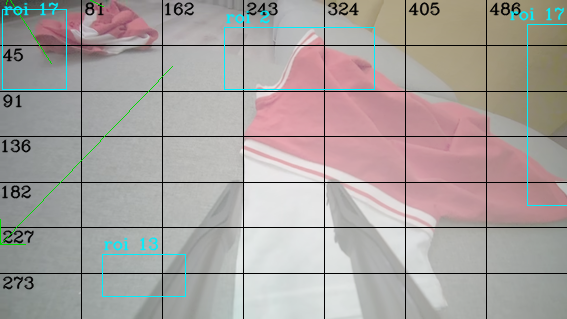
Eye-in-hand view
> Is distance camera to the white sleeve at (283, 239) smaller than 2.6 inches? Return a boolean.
false
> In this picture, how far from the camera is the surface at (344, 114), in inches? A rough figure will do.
about 8 inches
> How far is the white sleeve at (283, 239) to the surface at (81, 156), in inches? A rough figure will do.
about 6 inches
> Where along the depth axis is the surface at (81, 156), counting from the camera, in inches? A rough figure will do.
about 6 inches
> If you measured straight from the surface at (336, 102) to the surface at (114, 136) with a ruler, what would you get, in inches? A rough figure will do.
about 8 inches
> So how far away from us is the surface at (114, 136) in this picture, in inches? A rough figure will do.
about 7 inches
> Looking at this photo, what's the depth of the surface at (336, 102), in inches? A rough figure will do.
about 8 inches
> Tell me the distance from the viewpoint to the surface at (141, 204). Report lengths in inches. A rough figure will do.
about 6 inches
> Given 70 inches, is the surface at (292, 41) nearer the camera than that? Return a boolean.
true
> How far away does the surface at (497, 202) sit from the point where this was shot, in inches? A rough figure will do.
about 7 inches
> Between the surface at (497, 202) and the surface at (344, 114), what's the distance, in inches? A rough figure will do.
about 6 inches
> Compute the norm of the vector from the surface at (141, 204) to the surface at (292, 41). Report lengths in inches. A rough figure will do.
about 32 inches
